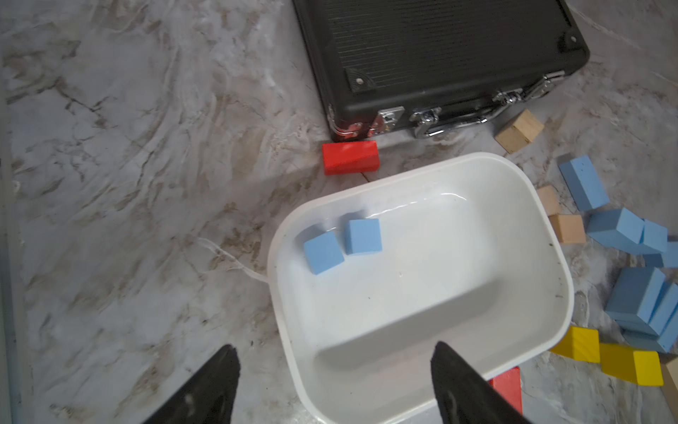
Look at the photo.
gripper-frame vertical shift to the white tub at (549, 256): down 3.7 centimetres
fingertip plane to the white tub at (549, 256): 11.3 centimetres
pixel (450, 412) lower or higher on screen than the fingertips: lower
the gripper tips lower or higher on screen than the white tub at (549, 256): lower
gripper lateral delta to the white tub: right 19.3 centimetres
